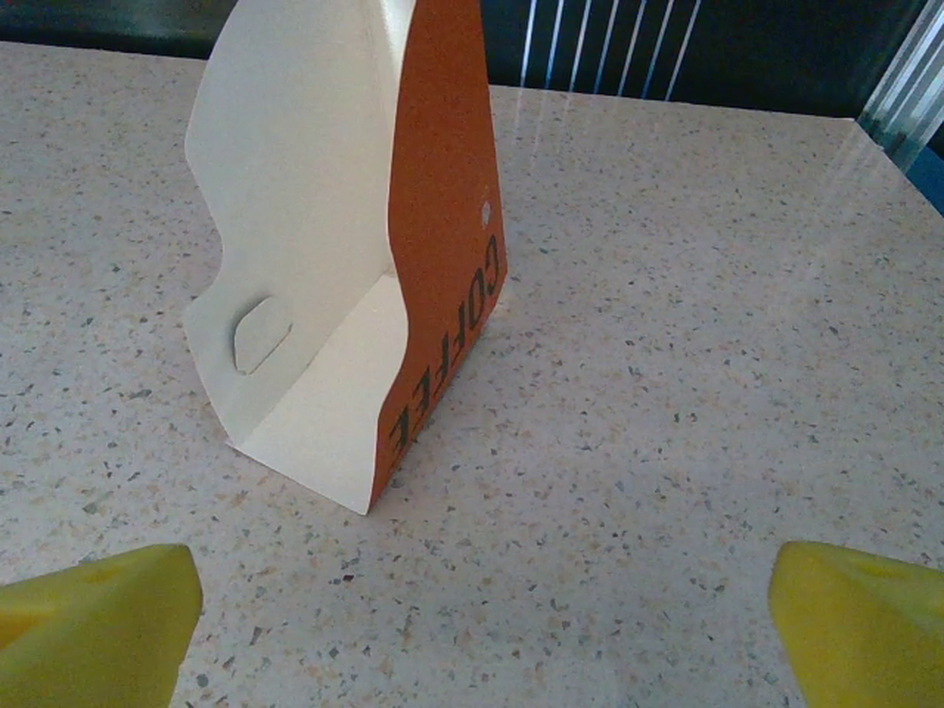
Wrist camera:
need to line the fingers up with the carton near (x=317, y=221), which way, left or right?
left

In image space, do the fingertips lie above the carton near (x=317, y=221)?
no

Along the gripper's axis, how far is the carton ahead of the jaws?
about 5.4 inches

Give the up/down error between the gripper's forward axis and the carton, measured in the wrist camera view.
up: 1.0 inches

